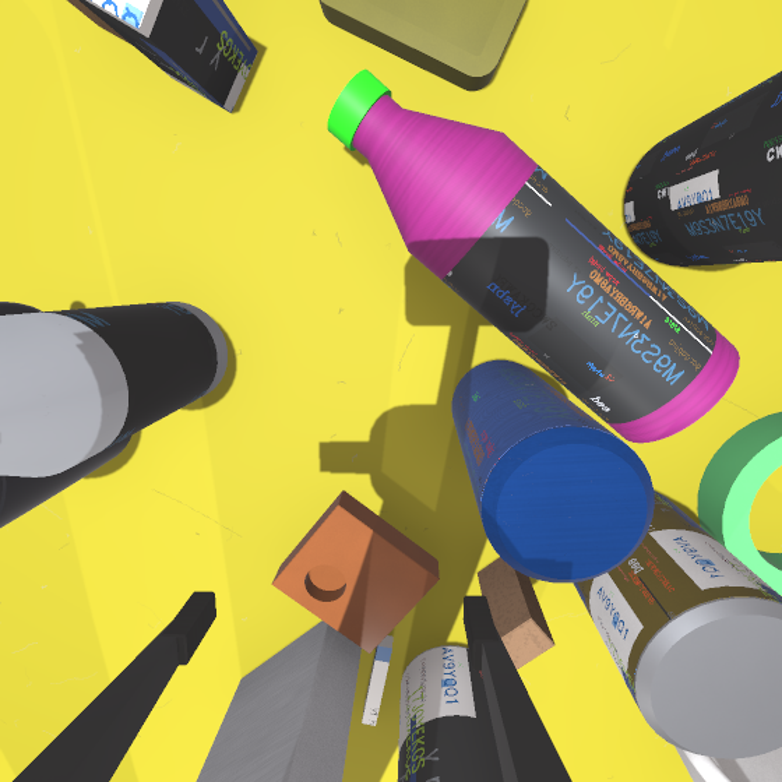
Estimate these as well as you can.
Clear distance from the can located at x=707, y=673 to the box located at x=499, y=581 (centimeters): 2
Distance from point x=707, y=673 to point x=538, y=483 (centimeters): 12
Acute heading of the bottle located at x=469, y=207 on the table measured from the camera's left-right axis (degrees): 40
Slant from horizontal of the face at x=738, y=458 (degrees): 90
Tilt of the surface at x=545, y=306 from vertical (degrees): 65
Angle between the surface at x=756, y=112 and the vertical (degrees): 0
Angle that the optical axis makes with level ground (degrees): 77
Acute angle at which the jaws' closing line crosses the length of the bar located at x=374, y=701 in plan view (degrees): 80
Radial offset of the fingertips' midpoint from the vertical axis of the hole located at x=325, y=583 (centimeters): 9
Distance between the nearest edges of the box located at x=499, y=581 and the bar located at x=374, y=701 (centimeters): 7
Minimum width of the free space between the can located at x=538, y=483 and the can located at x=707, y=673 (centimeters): 5
